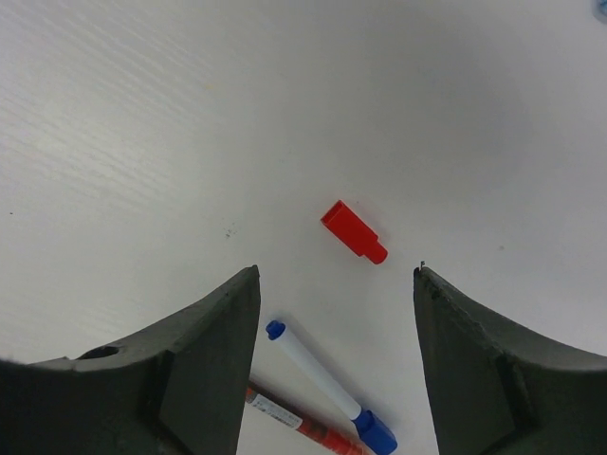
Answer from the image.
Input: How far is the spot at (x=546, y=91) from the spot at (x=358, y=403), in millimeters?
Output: 186 millimeters
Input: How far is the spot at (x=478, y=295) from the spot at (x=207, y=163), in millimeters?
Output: 153 millimeters
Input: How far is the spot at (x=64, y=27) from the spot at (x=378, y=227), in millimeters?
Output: 146 millimeters
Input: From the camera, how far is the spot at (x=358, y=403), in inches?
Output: 8.8 inches
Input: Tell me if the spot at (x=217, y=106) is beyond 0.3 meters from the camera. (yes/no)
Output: no
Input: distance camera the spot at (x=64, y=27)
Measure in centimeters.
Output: 15.4 centimeters
